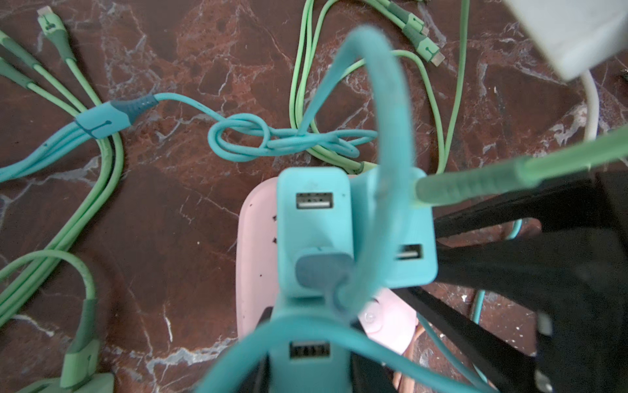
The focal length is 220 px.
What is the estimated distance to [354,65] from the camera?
0.549ft

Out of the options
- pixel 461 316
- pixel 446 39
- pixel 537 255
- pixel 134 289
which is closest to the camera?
pixel 537 255

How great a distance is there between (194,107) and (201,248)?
0.287 ft

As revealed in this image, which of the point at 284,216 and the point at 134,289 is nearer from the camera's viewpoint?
the point at 284,216

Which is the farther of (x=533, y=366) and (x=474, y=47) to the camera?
(x=474, y=47)

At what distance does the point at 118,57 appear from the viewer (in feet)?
0.48

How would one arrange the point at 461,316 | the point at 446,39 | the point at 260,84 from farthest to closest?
the point at 446,39 → the point at 260,84 → the point at 461,316

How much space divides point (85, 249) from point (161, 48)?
0.424 ft

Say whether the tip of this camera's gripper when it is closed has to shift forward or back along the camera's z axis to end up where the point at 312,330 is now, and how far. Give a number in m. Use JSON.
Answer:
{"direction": "back", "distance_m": 0.025}

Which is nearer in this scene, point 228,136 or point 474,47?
point 228,136

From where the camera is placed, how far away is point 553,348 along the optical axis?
6.1 cm

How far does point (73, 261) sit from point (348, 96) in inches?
7.67

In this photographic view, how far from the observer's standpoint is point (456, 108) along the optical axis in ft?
0.58

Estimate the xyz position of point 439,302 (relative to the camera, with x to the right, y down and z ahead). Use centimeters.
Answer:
(5.9, 4.6, 10.2)

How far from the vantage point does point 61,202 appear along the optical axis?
13.2cm

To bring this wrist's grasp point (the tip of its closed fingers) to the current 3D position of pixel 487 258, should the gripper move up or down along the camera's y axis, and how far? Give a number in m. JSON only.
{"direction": "up", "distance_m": 0.031}

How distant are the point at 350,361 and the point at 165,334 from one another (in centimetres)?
12.0

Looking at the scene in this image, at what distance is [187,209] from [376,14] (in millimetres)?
199

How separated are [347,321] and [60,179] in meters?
0.18

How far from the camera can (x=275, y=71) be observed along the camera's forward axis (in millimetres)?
160

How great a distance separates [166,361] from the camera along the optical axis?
12.9cm

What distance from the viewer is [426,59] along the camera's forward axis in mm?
176

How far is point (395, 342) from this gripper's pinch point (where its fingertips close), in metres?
0.06

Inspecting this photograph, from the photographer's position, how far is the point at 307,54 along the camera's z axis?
0.534 feet

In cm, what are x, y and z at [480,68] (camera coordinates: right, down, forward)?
(14.2, -10.0, 18.5)

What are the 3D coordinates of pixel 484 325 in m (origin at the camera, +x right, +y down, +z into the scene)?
(0.124, 0.087, 0.158)

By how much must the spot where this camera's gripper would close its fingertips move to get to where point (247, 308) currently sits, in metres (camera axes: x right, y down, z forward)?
(-0.031, 0.002, 0.016)
